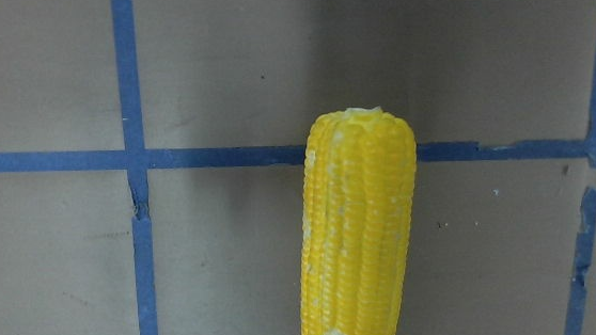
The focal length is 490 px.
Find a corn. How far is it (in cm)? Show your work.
Position in the image: (360, 156)
Edge pixels: (301, 273), (402, 278)
Size in pixels = √((402 - 301)² + (278 - 273)²) = 101 px
Physical size ≈ 4.0 cm
Distance = focal length · physical size / size in pixels = 490 · 4.0 / 101 = 19.4 cm
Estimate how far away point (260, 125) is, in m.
0.23
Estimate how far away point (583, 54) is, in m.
0.23
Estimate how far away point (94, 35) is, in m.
0.22
